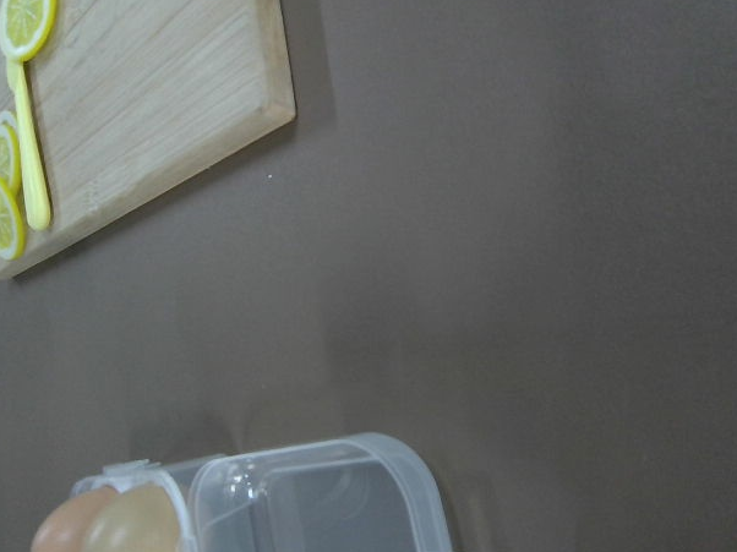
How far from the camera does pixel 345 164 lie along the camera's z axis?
8.21 inches

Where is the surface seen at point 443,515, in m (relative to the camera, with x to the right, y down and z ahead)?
(0.023, 0.075, 0.176)

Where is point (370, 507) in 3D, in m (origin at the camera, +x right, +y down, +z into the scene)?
(0.001, 0.082, 0.199)

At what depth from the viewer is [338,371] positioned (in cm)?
21.2

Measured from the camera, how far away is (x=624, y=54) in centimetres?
14.7

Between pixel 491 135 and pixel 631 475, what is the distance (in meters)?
0.10

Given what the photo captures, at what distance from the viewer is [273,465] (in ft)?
0.73

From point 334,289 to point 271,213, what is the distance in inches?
1.88

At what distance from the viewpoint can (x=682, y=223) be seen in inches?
5.45

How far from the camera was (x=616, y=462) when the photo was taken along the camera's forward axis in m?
0.15

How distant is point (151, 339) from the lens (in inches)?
11.74

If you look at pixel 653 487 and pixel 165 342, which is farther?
pixel 165 342

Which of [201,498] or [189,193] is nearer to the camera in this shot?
[201,498]

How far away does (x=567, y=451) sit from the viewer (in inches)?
6.16

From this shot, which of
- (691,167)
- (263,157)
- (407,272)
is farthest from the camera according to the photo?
(263,157)

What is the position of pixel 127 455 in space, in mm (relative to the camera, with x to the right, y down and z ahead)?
(-135, 101, 315)

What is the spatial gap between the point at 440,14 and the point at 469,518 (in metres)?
0.16

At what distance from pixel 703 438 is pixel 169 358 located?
0.775ft

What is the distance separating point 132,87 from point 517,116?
0.20m

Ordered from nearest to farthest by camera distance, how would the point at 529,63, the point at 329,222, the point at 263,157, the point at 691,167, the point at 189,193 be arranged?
the point at 691,167 → the point at 529,63 → the point at 329,222 → the point at 263,157 → the point at 189,193

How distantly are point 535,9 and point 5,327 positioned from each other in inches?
17.75

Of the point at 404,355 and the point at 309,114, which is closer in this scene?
the point at 404,355

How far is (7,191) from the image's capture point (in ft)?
1.16
